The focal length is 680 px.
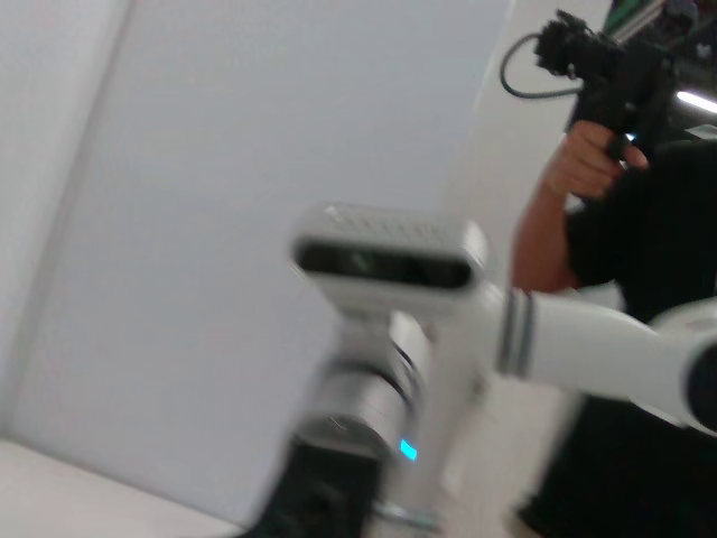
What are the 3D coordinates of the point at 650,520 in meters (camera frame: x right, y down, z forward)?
(0.342, 0.285, 0.789)

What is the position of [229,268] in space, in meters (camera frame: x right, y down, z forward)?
(-0.135, -0.004, 0.753)

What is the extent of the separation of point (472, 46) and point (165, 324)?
45.3cm

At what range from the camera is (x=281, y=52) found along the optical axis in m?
0.752

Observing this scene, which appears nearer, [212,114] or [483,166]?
[212,114]

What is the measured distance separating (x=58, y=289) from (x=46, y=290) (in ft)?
0.047

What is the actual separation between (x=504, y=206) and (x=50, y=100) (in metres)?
1.318

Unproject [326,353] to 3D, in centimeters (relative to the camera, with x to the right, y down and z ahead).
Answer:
(-2.7, 8.9, 74.8)

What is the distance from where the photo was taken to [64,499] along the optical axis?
26.40 inches

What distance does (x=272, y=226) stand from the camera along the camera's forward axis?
75.2 cm

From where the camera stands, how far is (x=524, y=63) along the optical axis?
1.758m

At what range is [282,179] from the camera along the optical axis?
75.2 cm

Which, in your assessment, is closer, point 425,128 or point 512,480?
point 425,128

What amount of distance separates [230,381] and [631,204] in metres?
0.538

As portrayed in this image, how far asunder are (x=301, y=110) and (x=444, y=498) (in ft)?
4.024

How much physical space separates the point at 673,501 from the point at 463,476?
958mm

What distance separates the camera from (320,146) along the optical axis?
2.464 feet

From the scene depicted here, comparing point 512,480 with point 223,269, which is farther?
point 512,480

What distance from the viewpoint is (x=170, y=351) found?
753mm

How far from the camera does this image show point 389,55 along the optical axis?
0.749m

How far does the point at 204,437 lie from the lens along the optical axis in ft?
2.459
